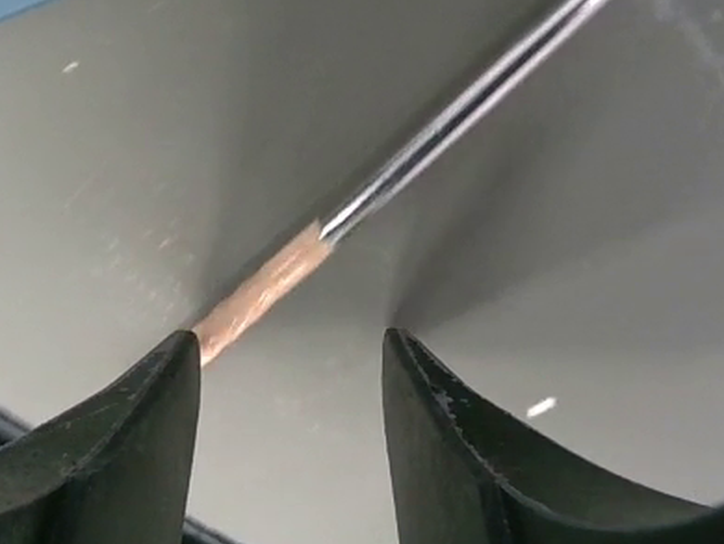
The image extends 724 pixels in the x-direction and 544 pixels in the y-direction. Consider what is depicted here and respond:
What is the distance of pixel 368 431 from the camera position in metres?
0.181

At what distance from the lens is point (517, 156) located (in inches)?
4.71

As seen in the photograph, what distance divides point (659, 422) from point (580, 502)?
0.354 ft

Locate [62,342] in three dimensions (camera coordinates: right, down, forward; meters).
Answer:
(-0.071, 0.017, 0.168)

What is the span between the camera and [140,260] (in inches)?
5.72

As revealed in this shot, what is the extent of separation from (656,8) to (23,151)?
0.349 ft

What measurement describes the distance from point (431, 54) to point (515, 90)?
1.4 centimetres

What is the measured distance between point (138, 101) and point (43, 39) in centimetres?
1.7

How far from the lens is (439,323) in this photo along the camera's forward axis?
0.493 feet

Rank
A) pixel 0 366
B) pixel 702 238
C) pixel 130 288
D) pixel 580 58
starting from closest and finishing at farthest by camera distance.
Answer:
pixel 580 58, pixel 702 238, pixel 130 288, pixel 0 366

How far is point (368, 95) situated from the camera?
0.114 meters

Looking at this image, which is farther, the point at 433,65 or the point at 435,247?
the point at 435,247

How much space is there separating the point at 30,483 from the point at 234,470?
135 millimetres

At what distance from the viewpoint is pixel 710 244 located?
129 millimetres

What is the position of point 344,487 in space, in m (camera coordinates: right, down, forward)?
(-0.005, 0.059, 0.202)

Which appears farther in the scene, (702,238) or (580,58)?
(702,238)

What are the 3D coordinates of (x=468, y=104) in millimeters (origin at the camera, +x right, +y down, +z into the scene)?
(16, -26, 113)

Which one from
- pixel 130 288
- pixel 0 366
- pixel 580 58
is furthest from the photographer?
pixel 0 366

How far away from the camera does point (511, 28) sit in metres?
0.104

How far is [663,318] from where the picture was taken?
0.469 ft

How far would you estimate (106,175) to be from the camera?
0.427 ft

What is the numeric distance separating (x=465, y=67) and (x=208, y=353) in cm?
8.9

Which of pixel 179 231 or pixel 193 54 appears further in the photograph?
pixel 179 231
